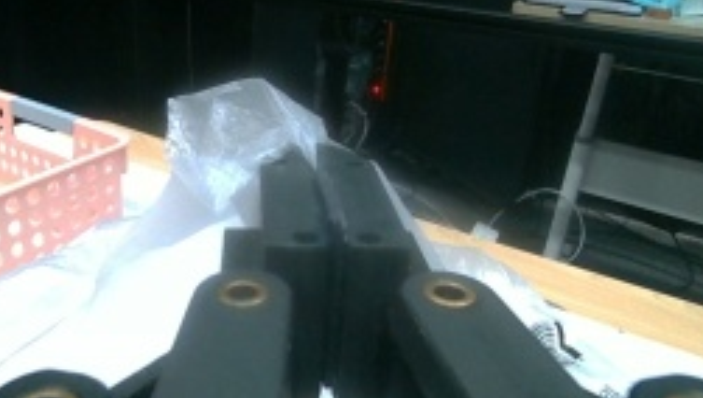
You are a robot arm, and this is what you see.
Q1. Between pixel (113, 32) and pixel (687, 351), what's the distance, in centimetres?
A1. 141.0cm

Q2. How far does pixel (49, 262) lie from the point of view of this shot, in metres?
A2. 0.353m

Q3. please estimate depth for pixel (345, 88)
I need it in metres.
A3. 1.955m

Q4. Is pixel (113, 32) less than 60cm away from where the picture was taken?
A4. No

